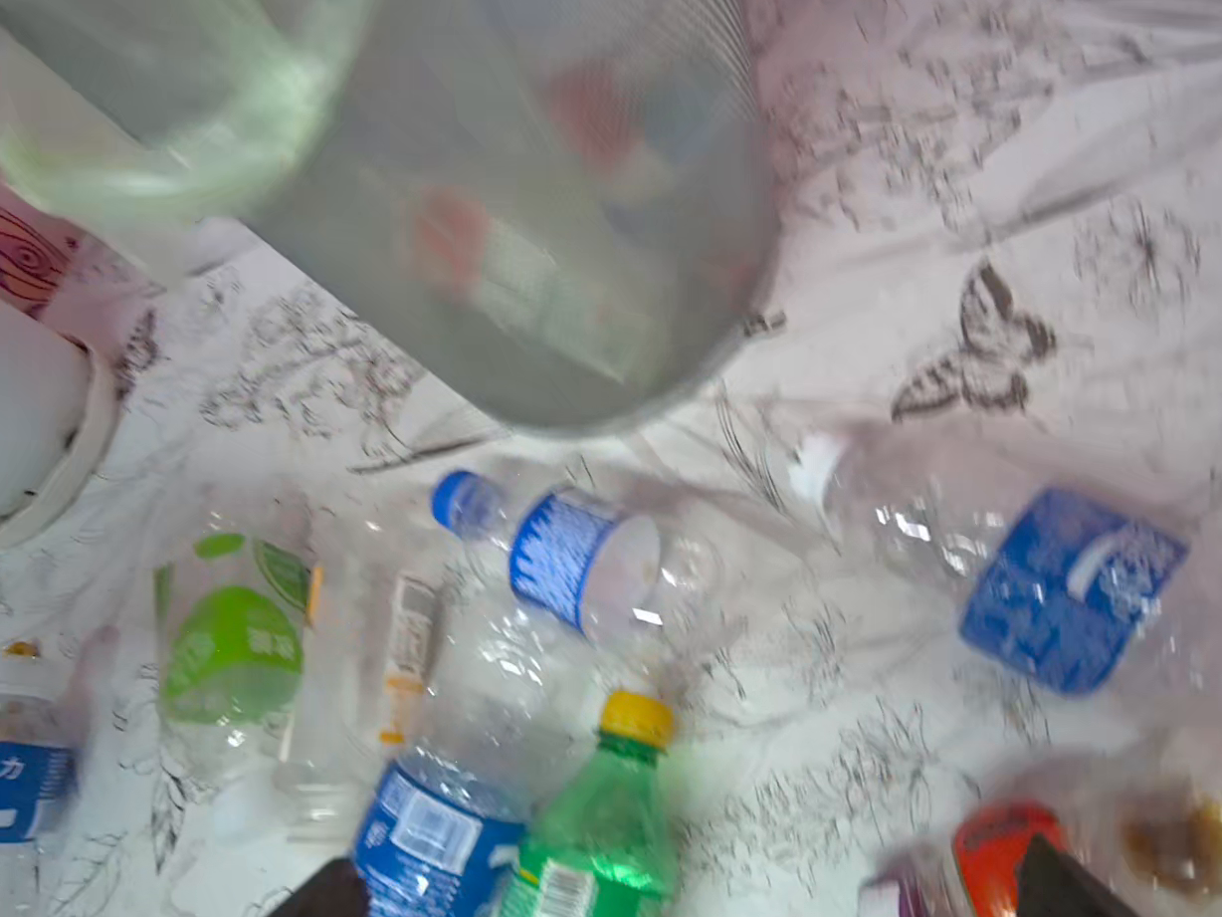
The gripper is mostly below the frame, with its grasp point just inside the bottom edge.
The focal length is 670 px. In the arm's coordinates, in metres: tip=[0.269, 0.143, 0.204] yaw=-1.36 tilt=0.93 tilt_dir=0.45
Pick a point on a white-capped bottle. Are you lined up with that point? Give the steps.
White-capped bottle: at (1068, 593)
Where the gripper would land if lowered vertically: (846, 865)
Offset right in the picture ~ 0.085 m
Offset up in the picture ~ 0.077 m
Picture right, in the arm's axes = (cos(yaw), sin(yaw)) = (cos(-1.36), sin(-1.36)) = (0.209, -0.978)
Picture up, in the arm's axes = (-sin(yaw), cos(yaw)) = (0.978, 0.209)
Move = offset right * picture right + offset up * picture up = 0.085 * (0.209, -0.978) + 0.077 * (0.978, 0.209) = (0.093, -0.067) m
New position = tip + move = (0.269, 0.143) + (0.093, -0.067) = (0.362, 0.076) m
Length of the move = sqrt(0.093**2 + (-0.067)**2) = 0.115 m
Lined up (within 0.02 m)? 0.115 >= 0.02, so no
